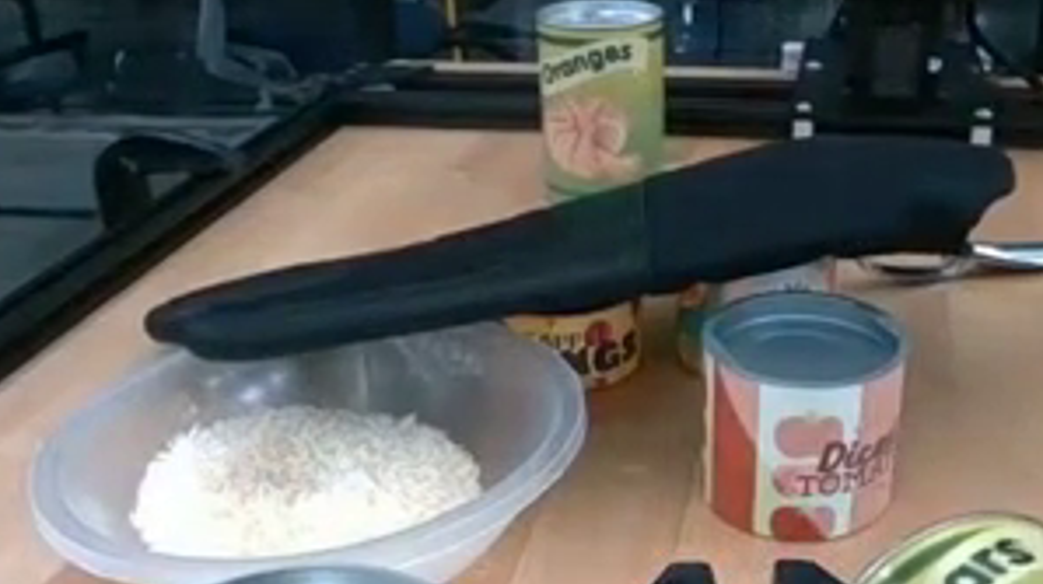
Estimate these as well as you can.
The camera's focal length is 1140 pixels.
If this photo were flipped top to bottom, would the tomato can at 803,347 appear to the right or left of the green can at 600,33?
right
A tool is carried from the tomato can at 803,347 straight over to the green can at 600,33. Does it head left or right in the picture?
left
